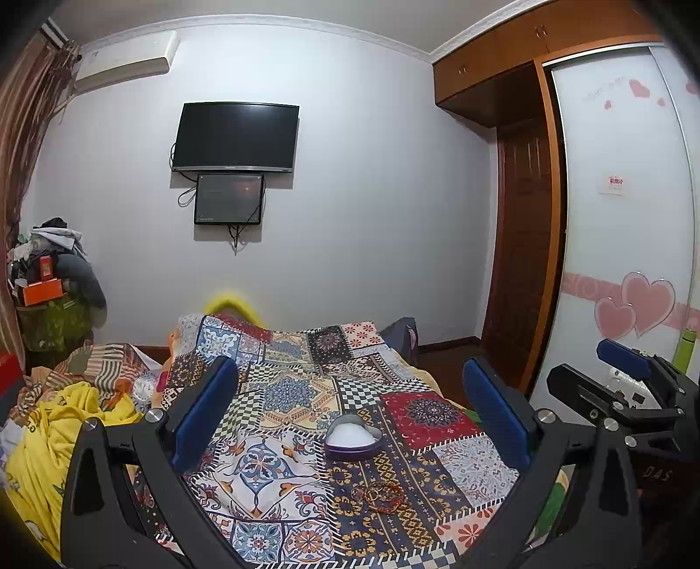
**Is pixel 155,312 nearer the camera than pixel 423,227, or is it the reverse?**
pixel 155,312

**depth from camera for pixel 231,365**
0.10 m

**How far does the camera sit from pixel 245,71?**
1.23 m

**For pixel 467,209 and pixel 557,193, whose distance to the camera is larger?**
pixel 467,209

